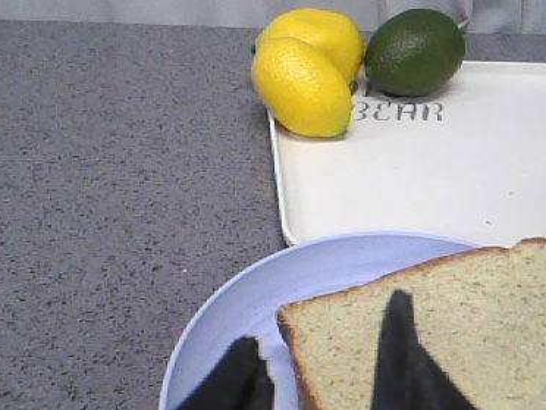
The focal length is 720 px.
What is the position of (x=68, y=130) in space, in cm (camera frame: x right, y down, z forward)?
(-14.2, -5.2, 52.2)

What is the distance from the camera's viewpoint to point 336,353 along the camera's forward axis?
0.985 ft

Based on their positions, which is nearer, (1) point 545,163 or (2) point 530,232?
(2) point 530,232

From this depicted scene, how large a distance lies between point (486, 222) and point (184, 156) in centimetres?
20.7

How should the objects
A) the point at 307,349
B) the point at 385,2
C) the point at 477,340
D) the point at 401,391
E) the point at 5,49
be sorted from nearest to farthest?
the point at 401,391, the point at 477,340, the point at 307,349, the point at 5,49, the point at 385,2

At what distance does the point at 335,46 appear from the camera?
1.755 ft

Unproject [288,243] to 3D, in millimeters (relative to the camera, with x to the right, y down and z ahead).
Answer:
(9, 22, 411)

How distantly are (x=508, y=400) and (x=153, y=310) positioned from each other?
192 mm

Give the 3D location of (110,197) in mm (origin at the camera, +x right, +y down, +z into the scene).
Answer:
(-100, -4, 458)

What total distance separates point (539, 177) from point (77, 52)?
38.8cm

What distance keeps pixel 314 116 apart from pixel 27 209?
0.193 m

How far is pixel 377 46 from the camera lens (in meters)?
0.554

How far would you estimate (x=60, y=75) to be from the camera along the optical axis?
23.18 inches

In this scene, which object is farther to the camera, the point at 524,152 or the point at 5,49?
the point at 5,49

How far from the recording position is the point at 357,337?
0.304 m

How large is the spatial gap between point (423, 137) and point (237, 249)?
189 mm

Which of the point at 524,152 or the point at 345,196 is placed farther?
the point at 524,152

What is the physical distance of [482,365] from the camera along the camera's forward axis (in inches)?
10.67

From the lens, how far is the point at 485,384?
0.865ft

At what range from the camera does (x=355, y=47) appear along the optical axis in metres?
0.550

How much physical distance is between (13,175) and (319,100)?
202 mm

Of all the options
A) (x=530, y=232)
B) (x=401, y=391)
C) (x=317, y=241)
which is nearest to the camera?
(x=401, y=391)

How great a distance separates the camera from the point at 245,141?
51.9 cm
